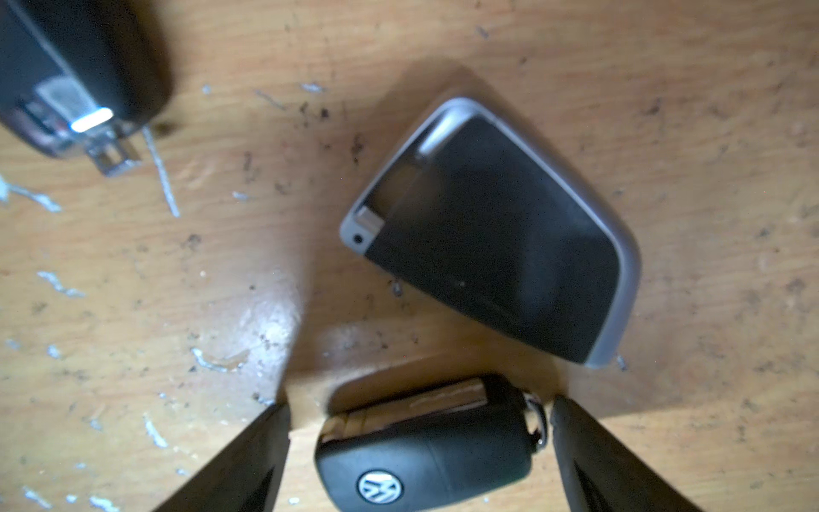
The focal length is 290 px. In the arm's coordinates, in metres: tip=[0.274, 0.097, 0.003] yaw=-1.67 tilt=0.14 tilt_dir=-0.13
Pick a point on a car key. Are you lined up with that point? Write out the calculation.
Car key: pixel (425, 460)
Where the gripper would land: (416, 416)
Gap right in the picture ≈ 0.002 m
Gap up in the picture ≈ 0.000 m
Picture right, in the arm's axes = (cos(yaw), sin(yaw)) = (cos(-1.67), sin(-1.67)) = (-0.099, -0.995)
Picture up, in the arm's axes = (-sin(yaw), cos(yaw)) = (0.995, -0.099)
Move = gap right × picture right + gap up × picture up = 0.002 × (-0.099, -0.995) + 0.000 × (0.995, -0.099) = (0.000, -0.002) m
New position = tip + move = (0.274, 0.097) + (0.000, -0.002) = (0.274, 0.095) m
Distance to move = √(0.000² + (-0.002)²) = 0.002 m
Lined up (within 0.02 m)? 0.002 < 0.02, so yes
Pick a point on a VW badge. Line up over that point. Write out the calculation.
VW badge: pixel (379, 486)
Where the gripper would land: (416, 416)
Gap right in the picture ≈ -0.011 m
Gap up in the picture ≈ -0.009 m
Picture right, in the arm's axes = (cos(yaw), sin(yaw)) = (cos(-1.67), sin(-1.67)) = (-0.099, -0.995)
Picture up, in the arm's axes = (-sin(yaw), cos(yaw)) = (0.995, -0.099)
Move = gap right × picture right + gap up × picture up = -0.011 × (-0.099, -0.995) + (-0.009) × (0.995, -0.099) = (-0.008, 0.012) m
New position = tip + move = (0.274, 0.097) + (-0.008, 0.012) = (0.266, 0.109) m
Distance to move = √((-0.008)² + 0.012²) = 0.014 m
Lined up already (within 0.02 m)? 0.014 < 0.02, so yes
